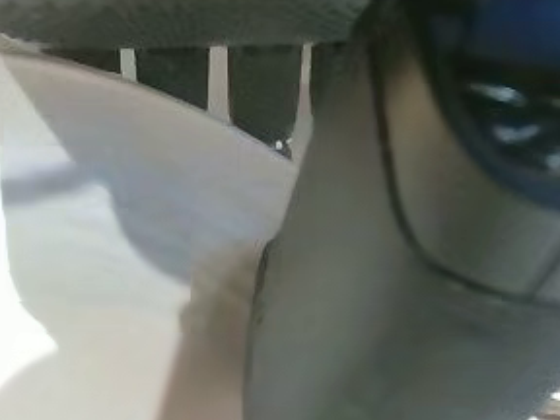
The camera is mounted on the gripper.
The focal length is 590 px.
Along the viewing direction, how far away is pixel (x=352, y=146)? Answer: 5.5 cm.
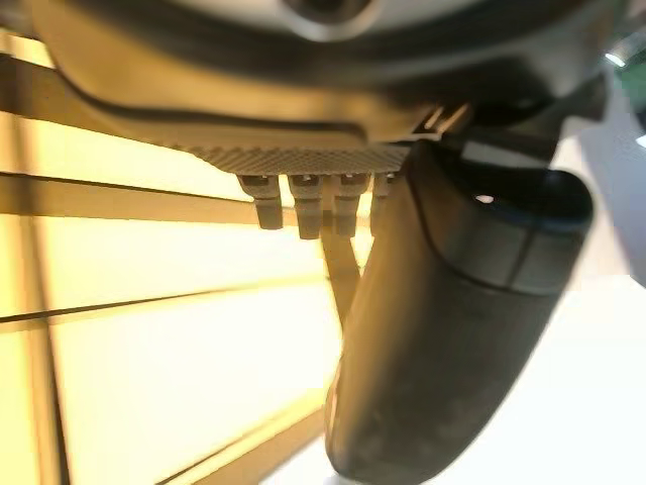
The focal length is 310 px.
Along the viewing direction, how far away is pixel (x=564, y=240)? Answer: 4.5 cm.
